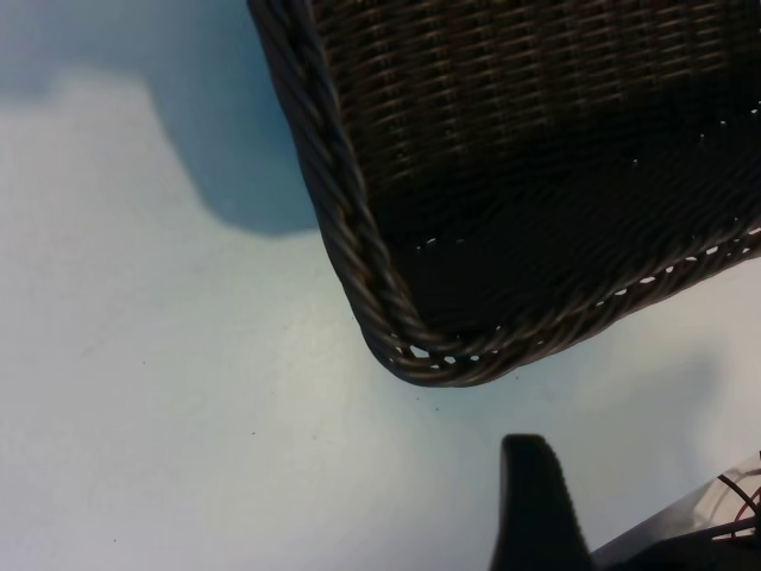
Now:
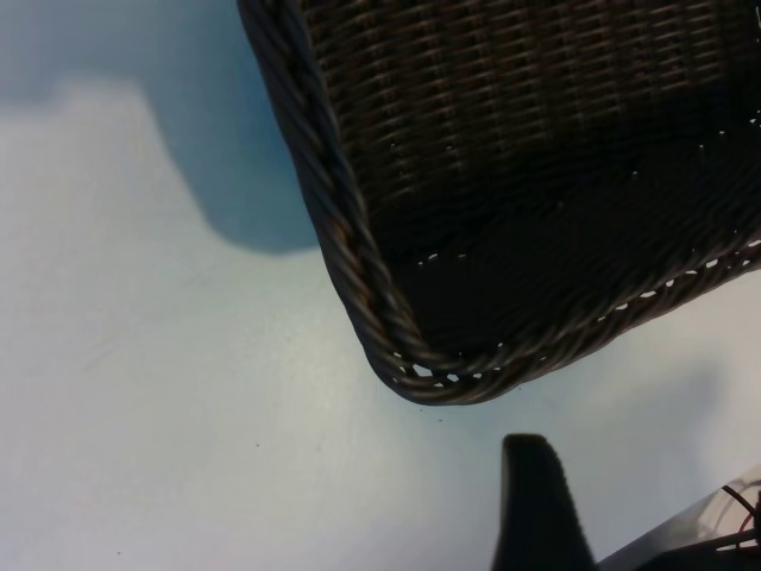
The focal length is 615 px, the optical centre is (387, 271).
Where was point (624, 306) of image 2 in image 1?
[623, 291]
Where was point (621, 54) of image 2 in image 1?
[623, 40]
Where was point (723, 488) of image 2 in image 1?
[719, 477]
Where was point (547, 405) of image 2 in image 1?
[544, 393]
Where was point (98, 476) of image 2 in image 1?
[92, 457]
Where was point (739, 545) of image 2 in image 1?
[734, 534]
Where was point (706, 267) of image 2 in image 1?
[706, 253]
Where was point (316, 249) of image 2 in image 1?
[315, 227]
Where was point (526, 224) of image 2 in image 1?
[525, 210]
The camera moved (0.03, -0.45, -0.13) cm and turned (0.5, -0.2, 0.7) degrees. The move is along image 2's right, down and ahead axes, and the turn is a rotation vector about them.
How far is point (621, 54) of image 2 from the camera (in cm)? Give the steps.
Same point in image 1: (623, 40)
Lens distortion: small
With the camera's turn undone = (623, 40) rotated by (-0.5, 0.2, -0.7) degrees = (622, 43)
Shift in y = 43 - 54 = -11 px
Pixels from centre = 43 - 271 = -228 px
Depth = (focal length · move down - pixels from centre · move ahead) / shift = (615 · (-0.45) - (-228) · (-0.13)) / (-11) = (-276.75 - 29.64) / (-11) = -306.39 / (-11) = 27.9 cm
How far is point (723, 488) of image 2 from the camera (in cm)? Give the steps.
Same point in image 1: (719, 477)
Lens distortion: small
With the camera's turn undone = (719, 477) rotated by (-0.5, 0.2, -0.7) degrees = (725, 479)
Shift in y = 479 - 488 = -9 px, too small to triangulate
Estimated depth ≈ 38.6 cm
